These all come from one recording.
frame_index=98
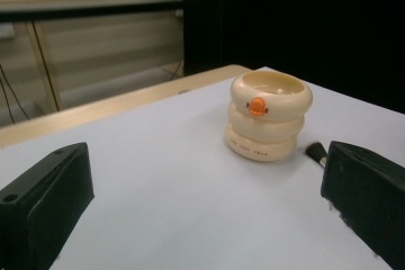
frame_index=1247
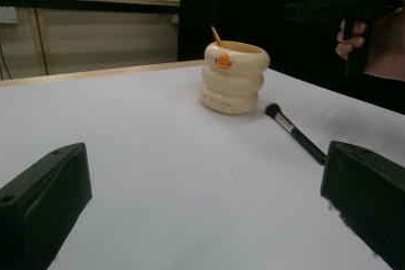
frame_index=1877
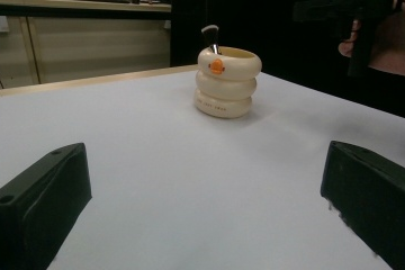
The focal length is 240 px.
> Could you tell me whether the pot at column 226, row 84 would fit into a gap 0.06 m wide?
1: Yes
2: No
2
